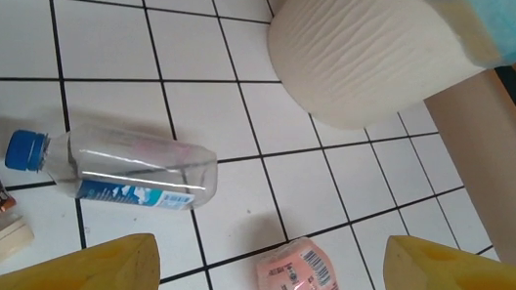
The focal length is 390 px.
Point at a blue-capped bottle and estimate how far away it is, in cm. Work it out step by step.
Position in the image: (118, 166)
Opposite edges: (7, 152), (216, 177)
Apparent size = sqrt((216 - 7)**2 + (177 - 152)**2) = 210 px
Actual size ~ 16.0 cm
Distance = focal length * actual size / apparent size = 390 * 16.0 / 210 = 29.7 cm
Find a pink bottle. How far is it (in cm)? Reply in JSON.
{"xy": [299, 288], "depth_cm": 33.7}
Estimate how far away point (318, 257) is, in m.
0.348
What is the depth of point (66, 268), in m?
0.073
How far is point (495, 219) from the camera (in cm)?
67.4
